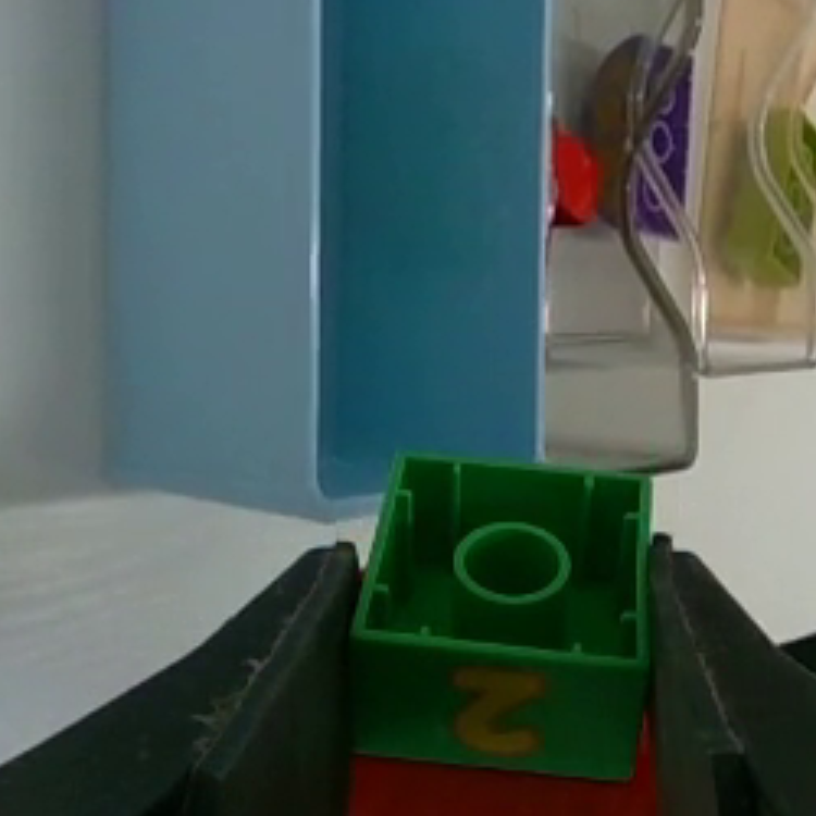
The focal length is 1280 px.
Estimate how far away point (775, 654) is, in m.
0.106
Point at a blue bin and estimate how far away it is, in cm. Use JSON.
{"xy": [409, 125], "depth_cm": 32.4}
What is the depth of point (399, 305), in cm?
33.0
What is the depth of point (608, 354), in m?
0.395
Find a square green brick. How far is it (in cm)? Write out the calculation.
Pixel: (497, 638)
Endpoints: (489, 764), (521, 465)
Span in the image = √((521 − 489)² + (764 − 465)²) = 301 px
True span ≈ 3.5 cm
Distance = focal length × true span ÷ span in the image = 1280 × 3.5 ÷ 301 = 14.9 cm
